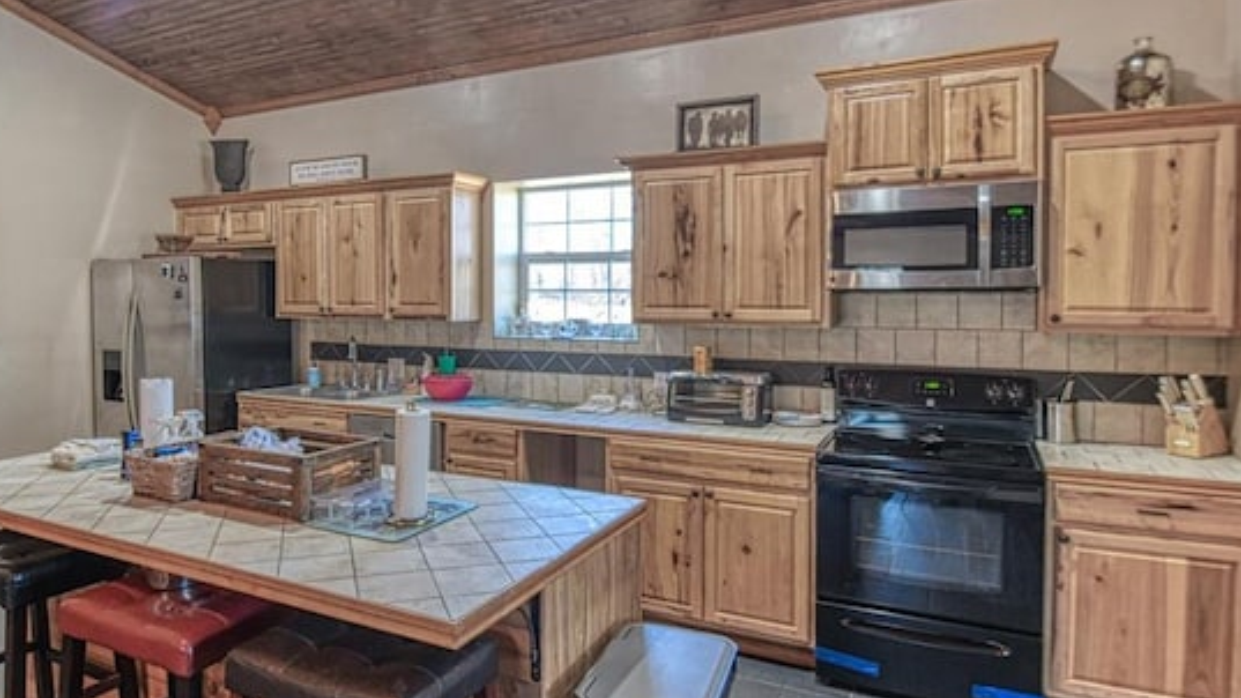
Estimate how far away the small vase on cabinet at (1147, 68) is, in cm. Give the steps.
Endpoints: (1144, 36), (1144, 109)
Real span ~ 27.5 cm
Span in pixels = 109 - 36 = 73 px
Focal length ~ 830 px
Depth = focal length * real span / span in pixels = 830 * 27.5 / 73 = 312.7 cm
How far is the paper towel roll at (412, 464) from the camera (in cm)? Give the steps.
Endpoints: (414, 406), (410, 522)
Real span ~ 29.3 cm
Span in pixels = sqrt((414 - 410)**2 + (522 - 406)**2) = 116 px
Depth = focal length * real span / span in pixels = 830 * 29.3 / 116 = 209.6 cm
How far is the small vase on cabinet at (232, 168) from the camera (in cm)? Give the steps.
Endpoints: (229, 138), (229, 192)
Real span ~ 37.2 cm
Span in pixels = 192 - 138 = 54 px
Depth = focal length * real span / span in pixels = 830 * 37.2 / 54 = 571.8 cm
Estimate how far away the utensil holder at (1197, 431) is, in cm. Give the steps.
Endpoints: (1164, 433), (1227, 434)
Real span ~ 23.0 cm
Span in pixels = sqrt((1227 - 1164)**2 + (434 - 433)**2) = 63 px
Depth = focal length * real span / span in pixels = 830 * 23.0 / 63 = 303.0 cm
